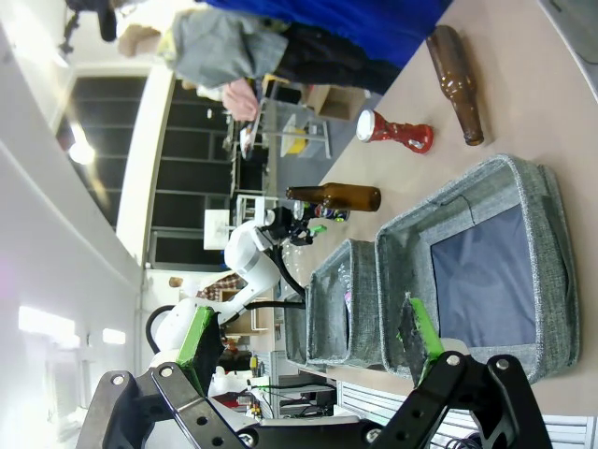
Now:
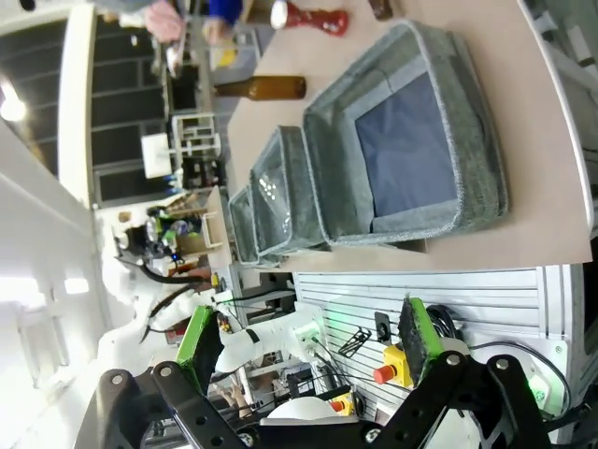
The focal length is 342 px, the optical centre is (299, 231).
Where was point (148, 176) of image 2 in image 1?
[205, 247]
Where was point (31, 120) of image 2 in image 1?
[98, 167]
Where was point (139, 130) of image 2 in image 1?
[203, 201]
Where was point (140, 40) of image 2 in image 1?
[215, 114]
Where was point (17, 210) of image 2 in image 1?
[68, 251]
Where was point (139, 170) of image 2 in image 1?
[197, 240]
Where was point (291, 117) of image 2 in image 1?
[361, 228]
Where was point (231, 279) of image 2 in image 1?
[271, 365]
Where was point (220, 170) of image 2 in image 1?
[276, 255]
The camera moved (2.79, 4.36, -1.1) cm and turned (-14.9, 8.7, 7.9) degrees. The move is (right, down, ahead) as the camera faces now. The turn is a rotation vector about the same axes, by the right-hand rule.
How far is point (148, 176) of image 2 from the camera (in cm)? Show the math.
Match in image 1: (205, 247)
Lens distortion: too large to triangulate
Depth ~ 471.6 cm
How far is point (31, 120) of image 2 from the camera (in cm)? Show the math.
Match in image 1: (98, 167)
Lens distortion: too large to triangulate
Depth ~ 355.8 cm
